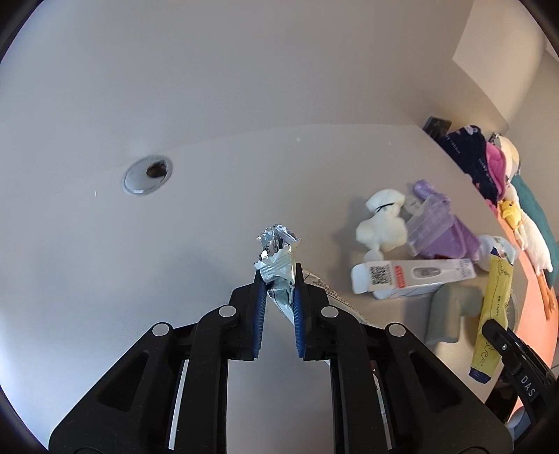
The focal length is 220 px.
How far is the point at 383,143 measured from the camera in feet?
1.08

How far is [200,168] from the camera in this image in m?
0.23

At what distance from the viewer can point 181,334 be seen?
0.229 feet

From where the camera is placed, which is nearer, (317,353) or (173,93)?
(317,353)

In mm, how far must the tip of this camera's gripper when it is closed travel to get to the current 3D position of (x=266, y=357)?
66

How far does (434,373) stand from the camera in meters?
0.04

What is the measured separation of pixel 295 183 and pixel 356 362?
0.20m

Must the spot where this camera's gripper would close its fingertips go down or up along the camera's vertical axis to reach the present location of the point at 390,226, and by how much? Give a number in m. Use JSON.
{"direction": "up", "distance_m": 0.031}

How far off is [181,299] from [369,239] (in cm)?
17.2

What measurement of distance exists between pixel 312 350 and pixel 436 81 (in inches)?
22.33

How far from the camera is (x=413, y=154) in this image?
0.34 meters

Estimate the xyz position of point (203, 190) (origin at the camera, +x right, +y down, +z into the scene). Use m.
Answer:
(-0.080, -0.032, 0.210)

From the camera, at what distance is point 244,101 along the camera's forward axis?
0.24 metres

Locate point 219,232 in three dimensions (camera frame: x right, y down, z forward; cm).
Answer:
(-5.4, 0.9, 18.7)

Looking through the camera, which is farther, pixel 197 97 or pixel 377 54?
pixel 377 54

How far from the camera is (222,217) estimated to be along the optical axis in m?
0.20

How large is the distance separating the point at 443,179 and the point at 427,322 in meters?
0.29

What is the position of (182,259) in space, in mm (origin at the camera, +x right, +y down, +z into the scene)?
(-83, 32, 167)

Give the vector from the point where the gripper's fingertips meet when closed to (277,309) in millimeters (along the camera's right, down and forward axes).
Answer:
(-2, 33, 27)

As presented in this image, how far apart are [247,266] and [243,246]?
19 mm

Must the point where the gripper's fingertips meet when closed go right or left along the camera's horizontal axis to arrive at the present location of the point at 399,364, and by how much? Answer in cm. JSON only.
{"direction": "right", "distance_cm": 3.7}

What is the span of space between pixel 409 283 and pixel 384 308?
0.03 meters

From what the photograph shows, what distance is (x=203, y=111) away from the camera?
22.2cm

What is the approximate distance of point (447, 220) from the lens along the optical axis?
0.620 feet

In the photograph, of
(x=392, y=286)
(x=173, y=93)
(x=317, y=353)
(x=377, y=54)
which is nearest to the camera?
(x=317, y=353)

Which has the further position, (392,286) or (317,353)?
(392,286)

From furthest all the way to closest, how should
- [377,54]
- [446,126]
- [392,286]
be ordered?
1. [446,126]
2. [377,54]
3. [392,286]
